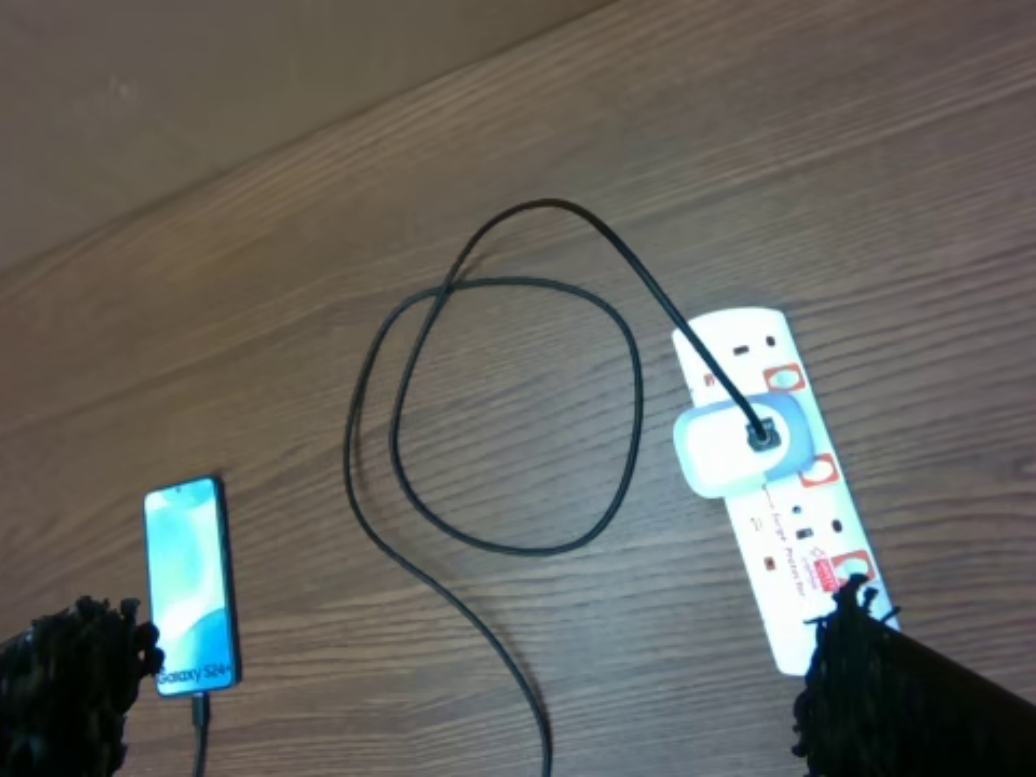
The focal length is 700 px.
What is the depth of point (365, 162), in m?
0.561
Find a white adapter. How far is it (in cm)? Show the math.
Location: (780, 486)
Opposite edges: (727, 504), (838, 462)
Apparent size = √((838 - 727)² + (504 - 462)²) = 119 px
Actual size ≈ 6.4 cm
Distance from the camera = focal length · actual size / apparent size = 700 · 6.4 / 119 = 37.6 cm
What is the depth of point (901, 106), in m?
0.428
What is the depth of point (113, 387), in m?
0.613
